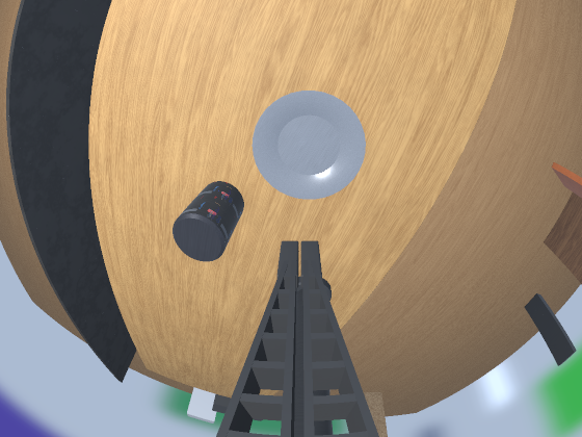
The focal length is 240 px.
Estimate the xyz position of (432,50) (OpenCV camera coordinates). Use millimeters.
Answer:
(196, -235, 226)

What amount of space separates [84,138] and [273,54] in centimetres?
49.0

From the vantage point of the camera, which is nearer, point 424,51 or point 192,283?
point 424,51

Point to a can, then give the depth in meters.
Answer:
[209, 222], 0.264 meters

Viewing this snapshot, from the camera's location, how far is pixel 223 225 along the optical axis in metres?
0.282

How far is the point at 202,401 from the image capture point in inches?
62.60

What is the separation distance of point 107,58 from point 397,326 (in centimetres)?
206.8

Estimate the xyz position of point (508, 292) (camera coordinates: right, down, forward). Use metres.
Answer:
(1.945, 0.679, 1.389)

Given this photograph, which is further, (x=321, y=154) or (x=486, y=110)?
(x=486, y=110)

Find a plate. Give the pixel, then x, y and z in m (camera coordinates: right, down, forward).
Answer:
[309,145], at (0.025, -0.101, 0.314)

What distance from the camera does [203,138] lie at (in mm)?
320

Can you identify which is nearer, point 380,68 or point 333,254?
point 380,68

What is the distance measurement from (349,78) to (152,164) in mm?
335

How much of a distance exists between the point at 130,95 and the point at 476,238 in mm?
1666

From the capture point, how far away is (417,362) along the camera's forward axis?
1.958 meters

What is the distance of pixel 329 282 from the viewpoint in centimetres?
44.8

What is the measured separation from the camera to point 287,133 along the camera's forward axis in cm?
30.7

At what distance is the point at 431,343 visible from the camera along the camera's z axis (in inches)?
68.76

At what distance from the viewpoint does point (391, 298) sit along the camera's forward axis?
139.8 cm
